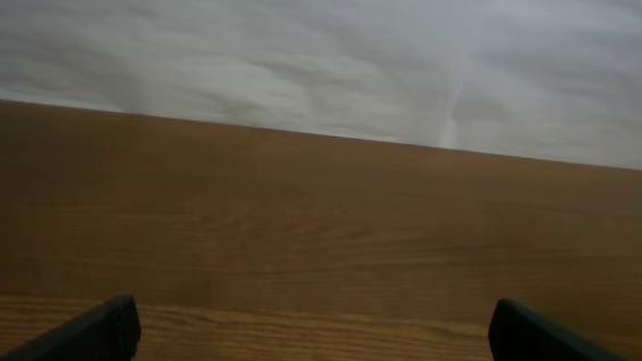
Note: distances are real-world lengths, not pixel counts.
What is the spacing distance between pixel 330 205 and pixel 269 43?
0.908 ft

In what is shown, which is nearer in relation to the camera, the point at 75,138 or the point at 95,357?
the point at 95,357

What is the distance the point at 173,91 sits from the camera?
584 mm

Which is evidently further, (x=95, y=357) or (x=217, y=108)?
(x=217, y=108)

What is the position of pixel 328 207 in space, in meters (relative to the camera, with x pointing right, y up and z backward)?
(0.010, -0.033, -0.453)

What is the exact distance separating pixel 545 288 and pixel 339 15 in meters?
0.44

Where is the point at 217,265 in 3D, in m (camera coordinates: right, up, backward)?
(-0.098, -0.081, -0.342)

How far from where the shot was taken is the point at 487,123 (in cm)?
64.5

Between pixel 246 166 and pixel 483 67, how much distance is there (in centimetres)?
40.7

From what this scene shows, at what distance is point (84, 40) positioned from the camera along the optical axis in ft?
1.75

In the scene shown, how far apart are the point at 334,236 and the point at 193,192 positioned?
0.18 m

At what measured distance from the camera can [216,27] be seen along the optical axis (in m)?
0.54

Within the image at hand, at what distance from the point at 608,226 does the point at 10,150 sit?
2.637ft

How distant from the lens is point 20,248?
0.33 m

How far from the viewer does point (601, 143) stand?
67.2 cm

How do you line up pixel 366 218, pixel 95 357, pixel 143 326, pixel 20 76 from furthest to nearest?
pixel 20 76, pixel 366 218, pixel 143 326, pixel 95 357

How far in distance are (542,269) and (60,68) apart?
2.354ft

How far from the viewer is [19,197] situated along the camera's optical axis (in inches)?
15.07

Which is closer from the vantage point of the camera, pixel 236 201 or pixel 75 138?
pixel 236 201

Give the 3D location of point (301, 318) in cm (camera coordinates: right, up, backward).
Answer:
(-1.6, -11.6, -30.5)

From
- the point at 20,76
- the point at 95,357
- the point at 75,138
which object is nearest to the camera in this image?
the point at 95,357

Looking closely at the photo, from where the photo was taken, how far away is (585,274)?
409mm

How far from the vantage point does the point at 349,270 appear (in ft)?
1.19
